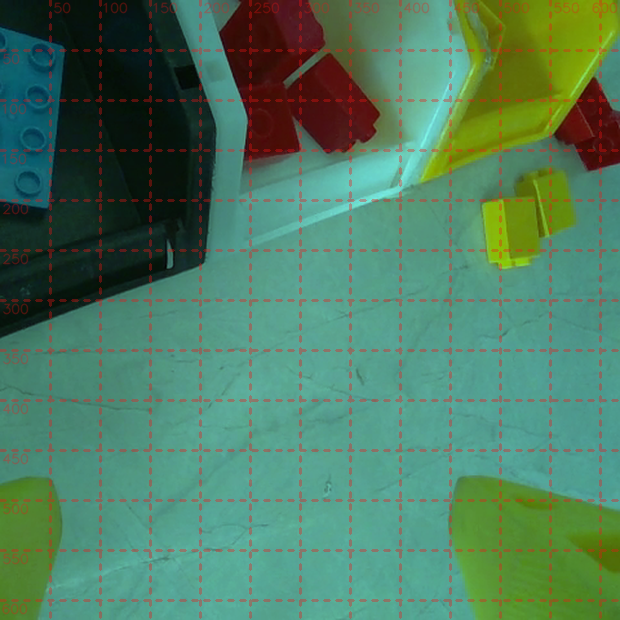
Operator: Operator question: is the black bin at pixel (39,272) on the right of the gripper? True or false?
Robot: false
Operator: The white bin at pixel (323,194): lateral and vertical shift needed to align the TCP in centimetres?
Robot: About 3.1 centimeters right and 2.1 centimeters up.
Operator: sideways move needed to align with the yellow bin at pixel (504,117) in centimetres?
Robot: About 13.4 centimeters right.
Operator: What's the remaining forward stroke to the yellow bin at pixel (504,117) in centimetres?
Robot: 21.6 centimeters ahead.
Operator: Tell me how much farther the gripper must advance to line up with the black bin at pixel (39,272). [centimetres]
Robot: About 8.9 centimeters, forward only.
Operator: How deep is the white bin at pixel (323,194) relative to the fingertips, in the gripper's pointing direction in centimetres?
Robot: The white bin at pixel (323,194) is 15.3 centimeters ahead.
